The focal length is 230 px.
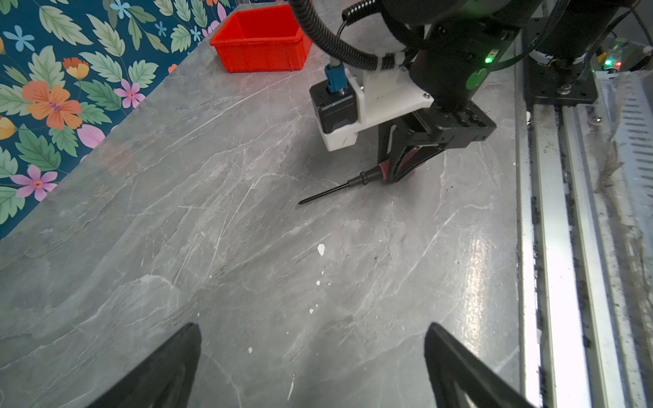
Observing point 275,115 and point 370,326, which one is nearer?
point 370,326

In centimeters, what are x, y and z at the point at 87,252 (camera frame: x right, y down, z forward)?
(-33.5, 6.7, 32.8)

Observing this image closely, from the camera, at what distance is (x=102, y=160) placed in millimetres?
435

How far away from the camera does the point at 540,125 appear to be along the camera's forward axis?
297 mm

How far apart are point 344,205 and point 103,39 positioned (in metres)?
0.604

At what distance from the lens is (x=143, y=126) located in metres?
0.469

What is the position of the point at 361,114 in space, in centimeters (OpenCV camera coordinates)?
(3.3, -6.6, 18.2)

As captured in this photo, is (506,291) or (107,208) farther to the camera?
(107,208)

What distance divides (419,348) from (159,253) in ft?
1.067

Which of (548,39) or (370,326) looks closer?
(370,326)

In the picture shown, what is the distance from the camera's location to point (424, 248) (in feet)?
0.815

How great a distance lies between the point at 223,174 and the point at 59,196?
323 mm

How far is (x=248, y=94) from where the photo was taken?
17.95 inches

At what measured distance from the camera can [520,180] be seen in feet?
0.868

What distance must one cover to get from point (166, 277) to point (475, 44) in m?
0.374

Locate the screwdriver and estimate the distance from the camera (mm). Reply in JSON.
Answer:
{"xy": [363, 176], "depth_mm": 286}

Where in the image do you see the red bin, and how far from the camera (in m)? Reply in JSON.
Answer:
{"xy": [261, 53], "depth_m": 0.450}

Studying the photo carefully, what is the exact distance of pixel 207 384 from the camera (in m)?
0.220

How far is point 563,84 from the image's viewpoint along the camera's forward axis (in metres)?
0.311
